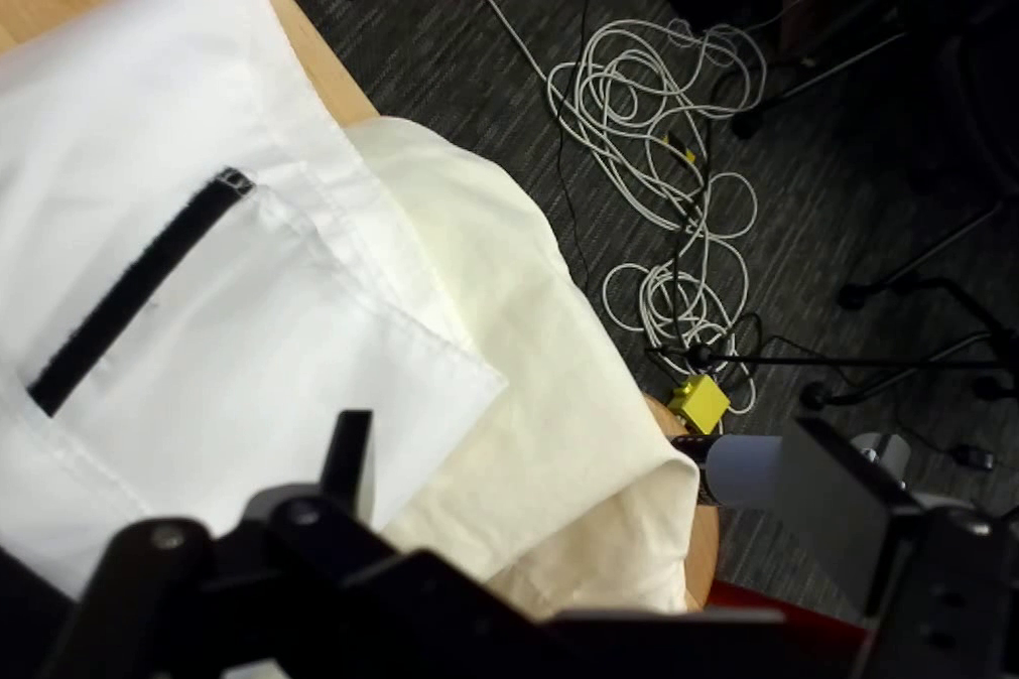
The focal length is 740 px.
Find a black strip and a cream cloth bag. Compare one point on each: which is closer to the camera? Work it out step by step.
Black strip: pixel (136, 291), depth ≈ 22.1 cm
Cream cloth bag: pixel (506, 301), depth ≈ 33.5 cm
Depths: 22.1 < 33.5
Closer to the camera: black strip
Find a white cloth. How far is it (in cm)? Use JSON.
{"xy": [253, 353], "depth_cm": 24.4}
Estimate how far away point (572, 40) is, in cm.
156.3
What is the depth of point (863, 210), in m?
1.91
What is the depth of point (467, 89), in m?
1.45
